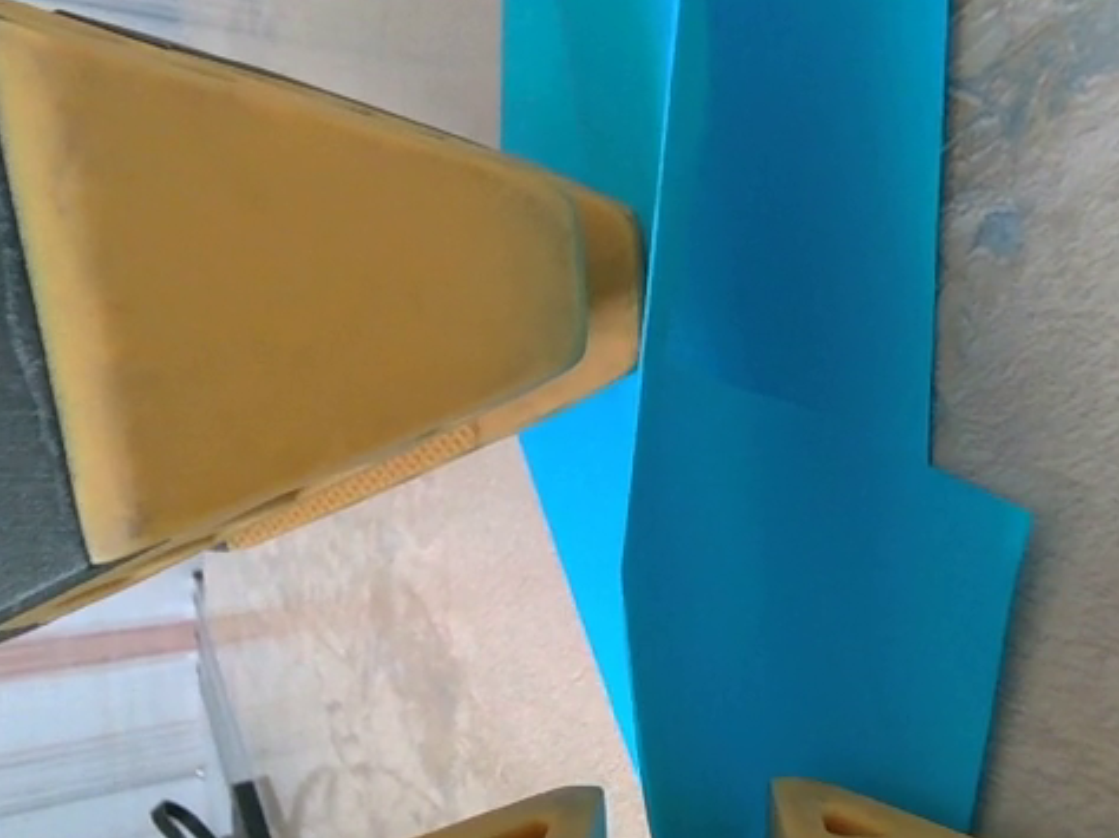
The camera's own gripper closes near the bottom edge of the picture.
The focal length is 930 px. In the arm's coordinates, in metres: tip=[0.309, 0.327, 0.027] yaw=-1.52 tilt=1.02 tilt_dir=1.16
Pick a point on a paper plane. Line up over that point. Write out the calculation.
Paper plane: at (796, 400)
Going straight down, the gripper lands at: (690, 823)
Error right in the image ≈ 0.008 m
Error up in the image ≈ 0.042 m
Image right, in the arm's axes = (cos(yaw), sin(yaw)) = (cos(-1.52), sin(-1.52)) = (0.051, -0.999)
Image up, in the arm's axes = (-sin(yaw), cos(yaw)) = (0.999, 0.051)
Move = error right × image right + error up × image up = 0.008 × (0.051, -0.999) + 0.042 × (0.999, 0.051) = (0.042, -0.006) m
Goal = tip + move = (0.309, 0.327) + (0.042, -0.006) = (0.351, 0.321) m
Length of the move = √(0.042² + (-0.006)²) = 0.042 m
Lined up already (within 0.02 m)? 0.042 ≥ 0.02, so no
